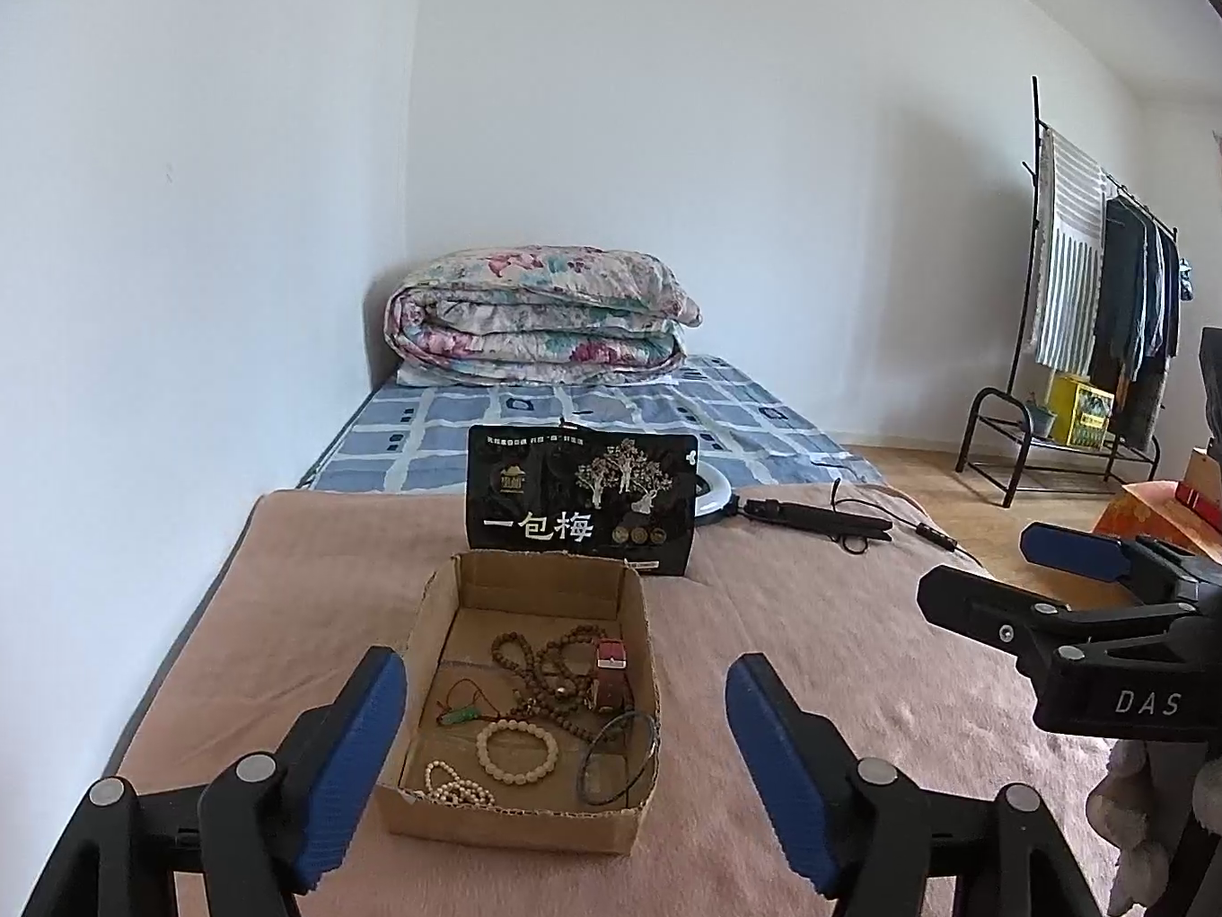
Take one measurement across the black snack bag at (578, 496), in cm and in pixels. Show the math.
Real span ~ 23.2 cm
Endpoints: (467, 487), (692, 506)
Span in pixels = sqrt((692 - 467)**2 + (506 - 487)**2) = 226 px
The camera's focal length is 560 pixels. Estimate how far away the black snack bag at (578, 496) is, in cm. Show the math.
Distance from the camera = focal length * real span / span in pixels = 560 * 23.2 / 226 = 57.5 cm
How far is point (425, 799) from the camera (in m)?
0.271
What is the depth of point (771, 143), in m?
1.437
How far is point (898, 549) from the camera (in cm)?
64.7
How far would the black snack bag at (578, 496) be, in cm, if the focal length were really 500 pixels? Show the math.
Distance from the camera = focal length * real span / span in pixels = 500 * 23.2 / 226 = 51.3 cm
